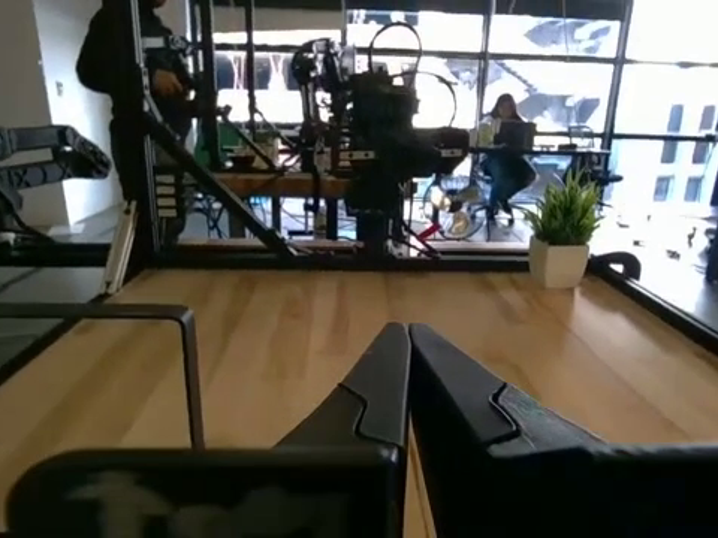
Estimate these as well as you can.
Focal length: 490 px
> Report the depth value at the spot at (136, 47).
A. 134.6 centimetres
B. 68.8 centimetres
B. 68.8 centimetres
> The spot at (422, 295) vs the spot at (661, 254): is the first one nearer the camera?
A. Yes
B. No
A. Yes
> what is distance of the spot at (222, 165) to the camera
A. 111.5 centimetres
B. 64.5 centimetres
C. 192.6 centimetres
C. 192.6 centimetres
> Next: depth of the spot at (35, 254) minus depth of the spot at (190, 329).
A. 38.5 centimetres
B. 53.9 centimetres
B. 53.9 centimetres
